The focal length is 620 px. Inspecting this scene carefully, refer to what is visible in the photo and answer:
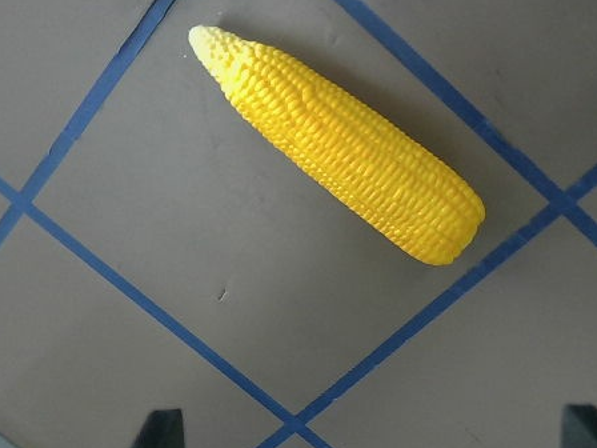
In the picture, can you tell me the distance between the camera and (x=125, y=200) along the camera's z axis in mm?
397

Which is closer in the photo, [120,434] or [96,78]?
[96,78]

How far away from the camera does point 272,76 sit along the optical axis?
30.6cm

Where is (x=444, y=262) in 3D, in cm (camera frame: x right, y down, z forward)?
(7.9, 2.0, 33.1)

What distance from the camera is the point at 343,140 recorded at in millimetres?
308

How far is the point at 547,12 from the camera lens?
1.003 ft

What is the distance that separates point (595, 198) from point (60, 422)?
0.41 meters

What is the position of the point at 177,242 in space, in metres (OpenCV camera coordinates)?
(-0.078, 0.011, 0.402)

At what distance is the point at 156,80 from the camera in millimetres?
361

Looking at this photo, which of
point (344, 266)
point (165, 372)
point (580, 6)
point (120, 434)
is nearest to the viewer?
point (580, 6)

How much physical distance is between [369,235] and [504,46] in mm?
133

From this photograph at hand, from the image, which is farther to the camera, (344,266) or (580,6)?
(344,266)

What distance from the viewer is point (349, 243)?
380mm

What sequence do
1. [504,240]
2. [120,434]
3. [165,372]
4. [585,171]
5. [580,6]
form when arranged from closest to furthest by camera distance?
[580,6]
[585,171]
[504,240]
[165,372]
[120,434]

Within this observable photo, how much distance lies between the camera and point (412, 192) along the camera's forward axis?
313 mm

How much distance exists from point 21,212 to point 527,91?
1.069 feet

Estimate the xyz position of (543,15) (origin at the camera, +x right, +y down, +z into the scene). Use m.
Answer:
(0.125, -0.107, 0.307)

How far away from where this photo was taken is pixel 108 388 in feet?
1.52

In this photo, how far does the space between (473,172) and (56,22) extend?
0.26 m

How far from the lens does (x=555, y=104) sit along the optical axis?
323mm

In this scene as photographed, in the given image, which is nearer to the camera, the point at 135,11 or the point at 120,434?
the point at 135,11

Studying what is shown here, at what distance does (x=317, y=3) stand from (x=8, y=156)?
0.22m

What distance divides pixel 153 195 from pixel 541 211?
0.23m
